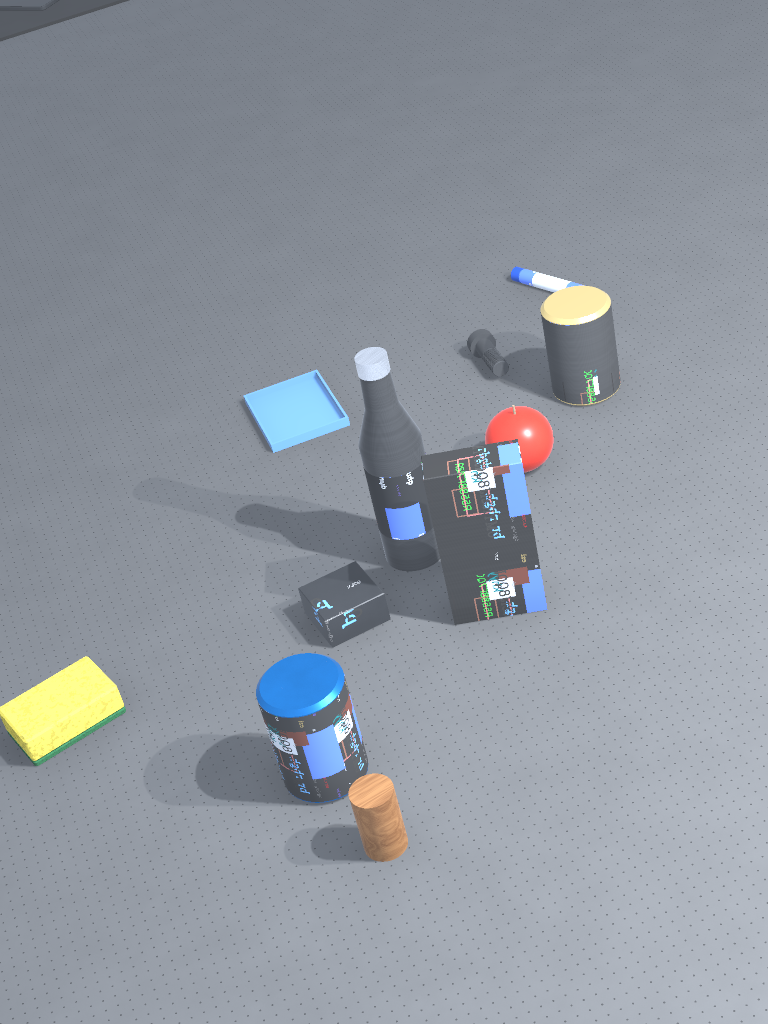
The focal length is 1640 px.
**Tell me the distance from the viewpoint to the can at (312, 726).**
132 centimetres

**Could you estimate how far the bolt at (487, 351) is from the camera?**
184 centimetres

**Tell me the distance between the camera and the surface at (417, 273).**
206 centimetres

**whats closer to the camera the box at (484, 531) or the surface at (560, 989)**
the surface at (560, 989)

